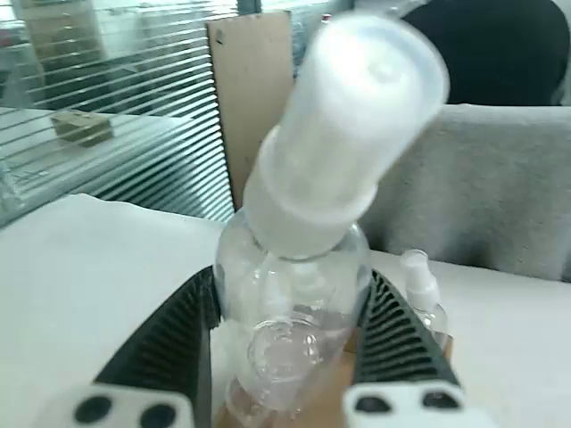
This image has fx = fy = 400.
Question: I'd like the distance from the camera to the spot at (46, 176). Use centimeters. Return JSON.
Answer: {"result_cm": 77}

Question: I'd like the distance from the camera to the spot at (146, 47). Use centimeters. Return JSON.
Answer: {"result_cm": 92}

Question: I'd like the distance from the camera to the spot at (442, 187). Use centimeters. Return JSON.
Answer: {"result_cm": 45}

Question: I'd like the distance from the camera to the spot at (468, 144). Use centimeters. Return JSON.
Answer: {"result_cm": 42}

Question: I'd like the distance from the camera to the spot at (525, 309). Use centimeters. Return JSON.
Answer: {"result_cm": 43}

